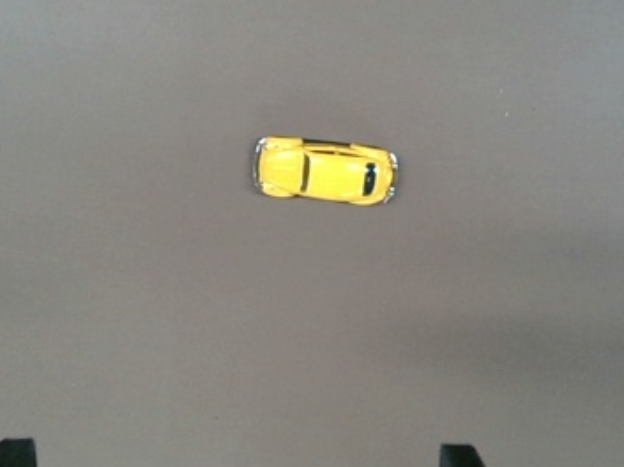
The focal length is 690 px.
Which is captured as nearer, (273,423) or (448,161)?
(448,161)

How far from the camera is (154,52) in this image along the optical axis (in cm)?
53.4

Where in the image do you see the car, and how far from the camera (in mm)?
(322, 167), 521 mm

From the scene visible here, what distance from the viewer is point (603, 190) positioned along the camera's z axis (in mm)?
561

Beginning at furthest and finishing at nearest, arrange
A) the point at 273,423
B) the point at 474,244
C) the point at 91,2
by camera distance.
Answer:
the point at 273,423, the point at 474,244, the point at 91,2

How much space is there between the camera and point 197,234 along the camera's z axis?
0.569 meters

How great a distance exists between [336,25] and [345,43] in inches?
0.60

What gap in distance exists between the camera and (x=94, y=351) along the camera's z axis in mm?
592

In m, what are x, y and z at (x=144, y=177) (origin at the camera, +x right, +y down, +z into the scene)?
(-0.138, -0.046, 0.557)

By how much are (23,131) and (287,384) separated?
0.307m

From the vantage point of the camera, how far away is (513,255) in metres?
0.574

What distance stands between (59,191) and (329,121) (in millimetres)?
231

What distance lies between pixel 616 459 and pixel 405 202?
29.9 cm

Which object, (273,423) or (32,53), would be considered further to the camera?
(273,423)

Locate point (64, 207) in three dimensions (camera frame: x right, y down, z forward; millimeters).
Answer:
(-207, -22, 563)

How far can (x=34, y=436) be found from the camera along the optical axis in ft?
2.006

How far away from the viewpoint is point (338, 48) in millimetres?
534

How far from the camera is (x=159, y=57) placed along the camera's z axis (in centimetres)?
53.5
